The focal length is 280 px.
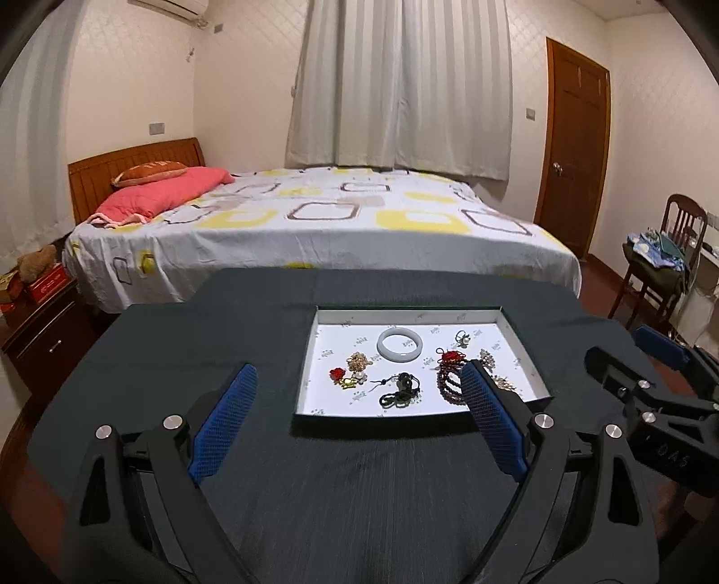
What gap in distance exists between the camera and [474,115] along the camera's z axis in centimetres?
158.8

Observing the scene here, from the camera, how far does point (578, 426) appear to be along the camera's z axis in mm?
259

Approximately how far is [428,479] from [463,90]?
214.0 centimetres

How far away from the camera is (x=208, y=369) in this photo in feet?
1.173

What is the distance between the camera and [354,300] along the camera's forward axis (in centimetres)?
56.0

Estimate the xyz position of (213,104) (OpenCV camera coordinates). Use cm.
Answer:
(-119.3, -150.7, 164.8)

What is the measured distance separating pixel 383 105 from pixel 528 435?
2.033 metres

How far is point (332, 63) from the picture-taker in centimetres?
147.6

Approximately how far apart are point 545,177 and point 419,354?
7.451 ft

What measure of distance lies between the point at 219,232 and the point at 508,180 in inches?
82.20

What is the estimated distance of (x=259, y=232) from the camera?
2.301ft

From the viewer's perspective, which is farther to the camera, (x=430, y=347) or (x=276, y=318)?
(x=276, y=318)

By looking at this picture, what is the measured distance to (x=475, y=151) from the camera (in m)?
1.717

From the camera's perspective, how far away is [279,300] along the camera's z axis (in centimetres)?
53.3

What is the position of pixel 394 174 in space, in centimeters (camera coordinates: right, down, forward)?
(22.8, -76.8, 172.4)

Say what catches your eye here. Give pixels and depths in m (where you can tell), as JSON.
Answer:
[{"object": "red-and-gold brooch", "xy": [340, 373], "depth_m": 0.362}, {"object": "bed", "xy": [314, 225], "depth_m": 0.727}, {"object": "pink pillow", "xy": [157, 193], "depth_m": 0.982}, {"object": "black cord pendant", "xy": [400, 392]}, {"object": "wooden chair", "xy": [649, 272]}, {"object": "white bangle", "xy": [398, 348]}]

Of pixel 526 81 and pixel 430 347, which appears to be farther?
pixel 526 81
